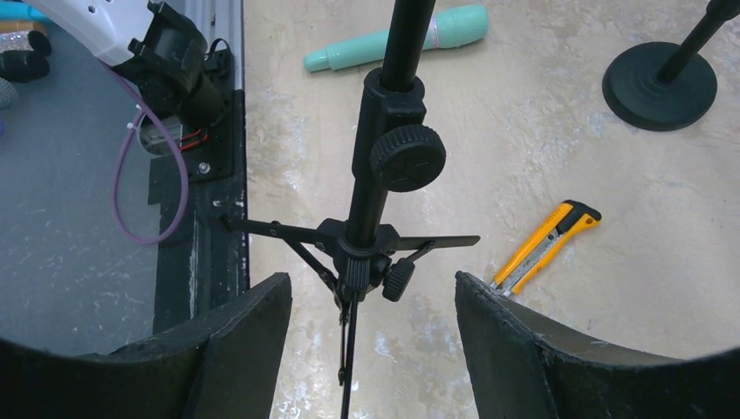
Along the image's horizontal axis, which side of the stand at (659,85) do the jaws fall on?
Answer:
left
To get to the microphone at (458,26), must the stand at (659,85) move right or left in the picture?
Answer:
left
